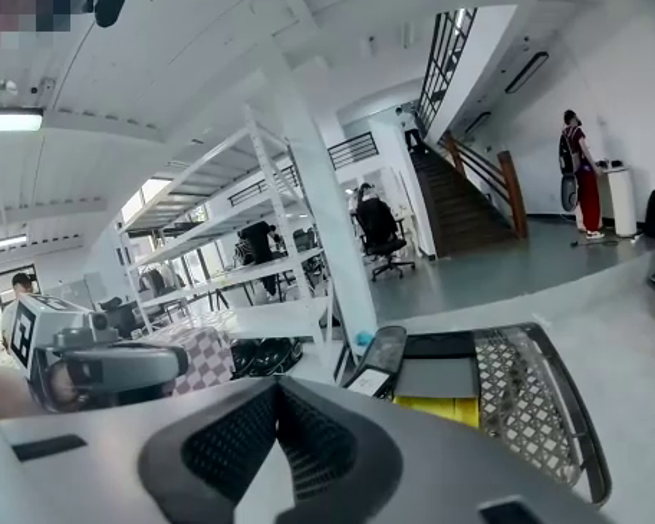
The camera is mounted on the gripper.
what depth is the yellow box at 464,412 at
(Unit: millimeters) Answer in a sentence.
In this image, the depth of the yellow box at 464,412 is roughly 385 millimeters.

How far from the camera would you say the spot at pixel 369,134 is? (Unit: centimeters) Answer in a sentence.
In this image, the depth of the spot at pixel 369,134 is roughly 597.5 centimeters.

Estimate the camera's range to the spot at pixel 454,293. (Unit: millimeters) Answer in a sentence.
Relative to the camera, the spot at pixel 454,293 sits at a depth of 1841 millimeters.

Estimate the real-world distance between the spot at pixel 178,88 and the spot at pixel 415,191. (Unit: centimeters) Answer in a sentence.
The straight-line distance between the spot at pixel 178,88 and the spot at pixel 415,191 is 302.0 centimeters.

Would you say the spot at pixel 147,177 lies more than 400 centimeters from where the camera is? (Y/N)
N.

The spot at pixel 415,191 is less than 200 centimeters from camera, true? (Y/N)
N.

